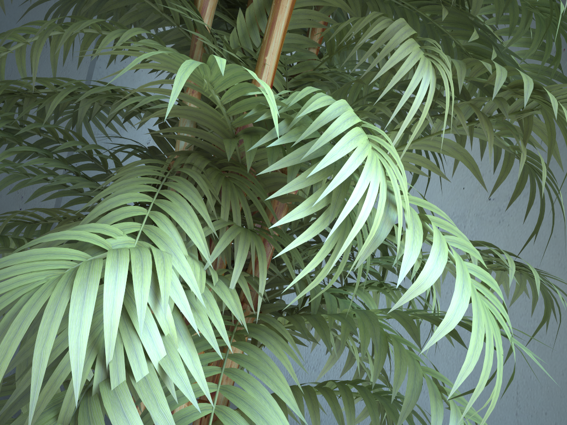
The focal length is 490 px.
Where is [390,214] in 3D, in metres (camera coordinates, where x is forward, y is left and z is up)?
(0.40, -0.09, 0.00)

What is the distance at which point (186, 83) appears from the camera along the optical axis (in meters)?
0.46

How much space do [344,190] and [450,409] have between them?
22cm

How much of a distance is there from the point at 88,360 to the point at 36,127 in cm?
42

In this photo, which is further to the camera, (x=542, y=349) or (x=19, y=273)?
(x=542, y=349)

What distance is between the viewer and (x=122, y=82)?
218 cm

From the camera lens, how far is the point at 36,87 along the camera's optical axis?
0.66 m

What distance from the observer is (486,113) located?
1.82 ft

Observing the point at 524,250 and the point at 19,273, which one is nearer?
the point at 19,273

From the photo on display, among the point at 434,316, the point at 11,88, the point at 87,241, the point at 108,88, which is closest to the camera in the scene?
the point at 87,241

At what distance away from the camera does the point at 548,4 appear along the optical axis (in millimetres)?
585

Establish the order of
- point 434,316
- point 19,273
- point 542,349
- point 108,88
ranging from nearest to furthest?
point 19,273 → point 434,316 → point 108,88 → point 542,349

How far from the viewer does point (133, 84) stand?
7.05ft

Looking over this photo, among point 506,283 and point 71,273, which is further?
point 506,283

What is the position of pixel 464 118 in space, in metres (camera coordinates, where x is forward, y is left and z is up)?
(0.53, -0.20, 0.10)

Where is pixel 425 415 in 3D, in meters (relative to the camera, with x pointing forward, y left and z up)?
(0.58, -0.17, -0.24)

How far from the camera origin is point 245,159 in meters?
0.56

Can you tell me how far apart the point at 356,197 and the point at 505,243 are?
1.29m

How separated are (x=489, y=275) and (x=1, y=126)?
586mm

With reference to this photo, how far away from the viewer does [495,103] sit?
0.51m

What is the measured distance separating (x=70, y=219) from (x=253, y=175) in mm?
217

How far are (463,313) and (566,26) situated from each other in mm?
421

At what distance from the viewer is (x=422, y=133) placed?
767 mm
